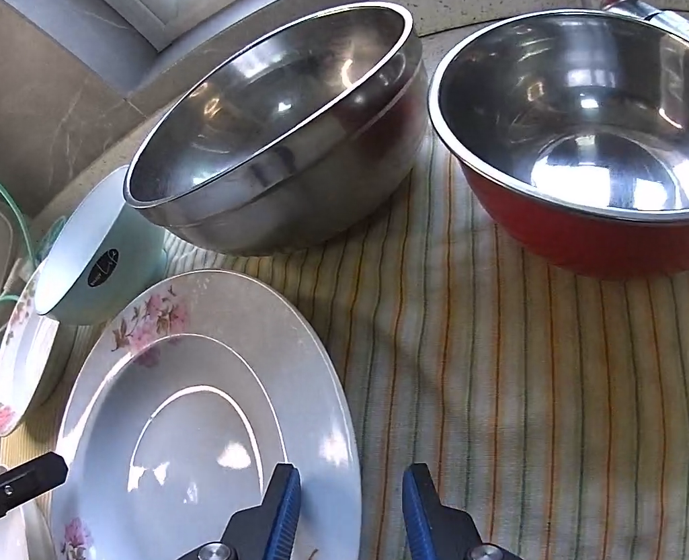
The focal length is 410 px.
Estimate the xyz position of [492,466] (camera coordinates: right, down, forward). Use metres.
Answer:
(0.046, 0.056, 0.114)

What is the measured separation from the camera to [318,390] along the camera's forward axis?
126 mm

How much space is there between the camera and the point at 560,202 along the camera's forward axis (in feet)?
0.279

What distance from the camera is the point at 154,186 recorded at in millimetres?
184

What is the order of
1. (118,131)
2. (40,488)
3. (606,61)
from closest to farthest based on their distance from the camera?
(606,61) → (40,488) → (118,131)

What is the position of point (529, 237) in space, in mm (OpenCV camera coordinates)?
(53, -14, 112)

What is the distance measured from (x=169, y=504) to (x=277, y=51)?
0.238 meters

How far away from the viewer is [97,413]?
0.187 meters

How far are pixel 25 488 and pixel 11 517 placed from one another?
0.204 metres

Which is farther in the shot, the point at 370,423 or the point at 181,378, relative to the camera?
the point at 181,378

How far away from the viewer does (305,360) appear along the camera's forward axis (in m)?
0.133

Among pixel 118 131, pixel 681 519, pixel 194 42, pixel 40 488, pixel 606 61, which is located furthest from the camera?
pixel 118 131

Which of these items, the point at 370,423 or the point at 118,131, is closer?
the point at 370,423

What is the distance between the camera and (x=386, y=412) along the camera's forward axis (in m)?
0.138

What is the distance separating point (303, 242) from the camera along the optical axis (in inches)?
6.58

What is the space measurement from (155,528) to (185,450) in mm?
42

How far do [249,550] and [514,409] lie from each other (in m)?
0.089

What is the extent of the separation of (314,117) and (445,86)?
1.81 inches

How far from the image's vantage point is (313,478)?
0.114 metres

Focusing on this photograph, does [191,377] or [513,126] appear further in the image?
[191,377]

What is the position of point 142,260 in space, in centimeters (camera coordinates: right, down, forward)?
(-11.5, -1.6, 22.1)

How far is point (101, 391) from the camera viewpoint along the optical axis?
0.191m

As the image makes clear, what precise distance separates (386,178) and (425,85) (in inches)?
1.62
